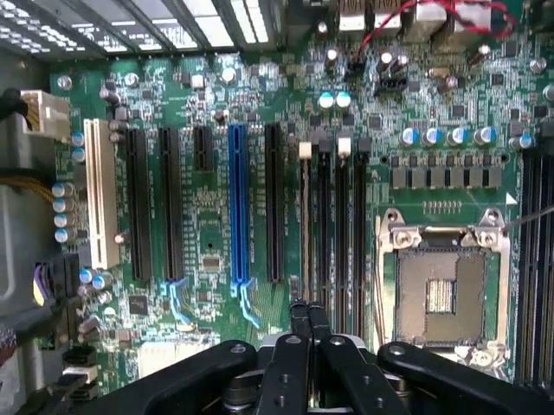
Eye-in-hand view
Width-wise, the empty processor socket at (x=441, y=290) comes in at 48mm.
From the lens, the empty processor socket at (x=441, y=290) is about 196mm away.
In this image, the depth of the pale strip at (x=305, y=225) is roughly 196mm.
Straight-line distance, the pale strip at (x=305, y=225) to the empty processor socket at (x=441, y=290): 88mm.
